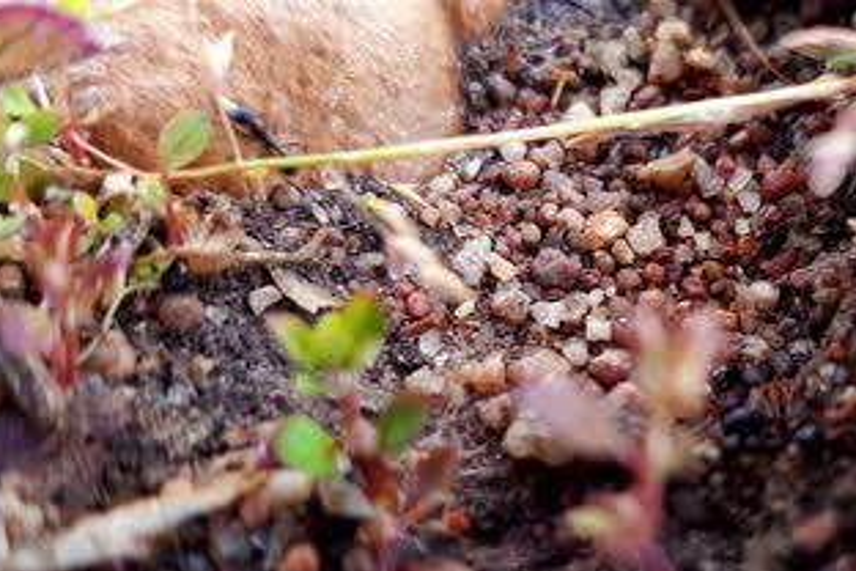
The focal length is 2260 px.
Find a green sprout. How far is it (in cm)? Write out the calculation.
Location: (338, 380)
Edge pixels: (325, 314), (374, 500)
Size in the image = sqrt((374 - 325)**2 + (500 - 314)**2) = 192 px
Actual size ~ 2.1 cm
Distance = focal length * actual size / size in the image = 2260 * 2.1 / 192 = 24.7 cm
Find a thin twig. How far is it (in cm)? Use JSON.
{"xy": [624, 122], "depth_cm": 28.0}
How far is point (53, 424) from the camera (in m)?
0.256
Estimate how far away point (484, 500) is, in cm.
26.4
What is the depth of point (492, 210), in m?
0.305
